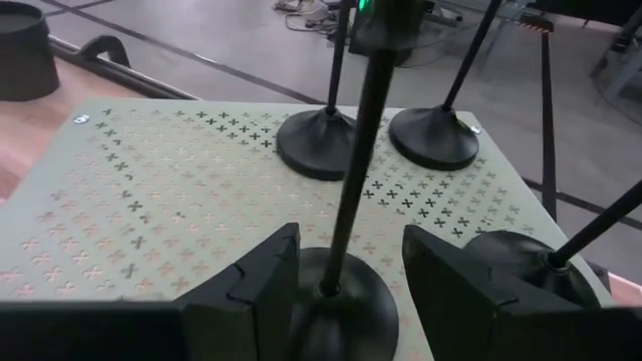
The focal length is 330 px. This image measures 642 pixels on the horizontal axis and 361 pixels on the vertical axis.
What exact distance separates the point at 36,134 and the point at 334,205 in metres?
0.460

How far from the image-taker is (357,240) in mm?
184

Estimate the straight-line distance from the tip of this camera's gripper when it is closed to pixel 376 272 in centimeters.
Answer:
6.9

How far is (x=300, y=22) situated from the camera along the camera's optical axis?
117.52 inches

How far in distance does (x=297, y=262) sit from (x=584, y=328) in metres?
0.072

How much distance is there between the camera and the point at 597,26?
144.63 inches

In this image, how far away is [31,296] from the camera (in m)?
0.141

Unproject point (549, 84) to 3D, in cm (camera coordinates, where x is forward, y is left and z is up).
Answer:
(257.0, -180.8, 77.3)

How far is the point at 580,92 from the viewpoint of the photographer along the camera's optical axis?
8.082ft

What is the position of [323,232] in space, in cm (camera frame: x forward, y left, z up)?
(18.5, -0.1, -2.8)

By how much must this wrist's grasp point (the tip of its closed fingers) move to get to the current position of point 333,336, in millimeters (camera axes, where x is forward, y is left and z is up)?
(9, 6, -38)

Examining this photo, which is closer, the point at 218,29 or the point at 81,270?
the point at 81,270

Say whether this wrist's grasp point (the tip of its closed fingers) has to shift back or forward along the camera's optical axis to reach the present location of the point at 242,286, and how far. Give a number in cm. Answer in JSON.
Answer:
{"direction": "back", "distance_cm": 4.4}

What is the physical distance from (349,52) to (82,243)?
9.316ft

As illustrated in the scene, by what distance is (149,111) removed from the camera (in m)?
0.241

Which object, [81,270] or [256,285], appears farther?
[81,270]

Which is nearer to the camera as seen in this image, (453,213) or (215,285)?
(215,285)

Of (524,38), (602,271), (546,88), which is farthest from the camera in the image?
(524,38)

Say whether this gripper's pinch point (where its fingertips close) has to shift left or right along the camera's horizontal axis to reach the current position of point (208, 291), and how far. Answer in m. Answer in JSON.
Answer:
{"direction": "left", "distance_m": 0.032}

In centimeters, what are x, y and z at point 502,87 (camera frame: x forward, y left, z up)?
(252.7, -140.6, 73.5)

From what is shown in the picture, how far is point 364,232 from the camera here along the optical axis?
0.618 ft

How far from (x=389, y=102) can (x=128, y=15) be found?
7.704ft

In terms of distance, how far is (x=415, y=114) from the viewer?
0.251 metres

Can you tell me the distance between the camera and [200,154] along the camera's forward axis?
216mm

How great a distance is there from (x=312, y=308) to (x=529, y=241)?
130 mm

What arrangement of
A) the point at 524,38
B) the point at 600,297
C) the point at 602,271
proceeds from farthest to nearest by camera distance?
the point at 524,38 > the point at 602,271 > the point at 600,297

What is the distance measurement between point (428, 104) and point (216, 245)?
2.307m
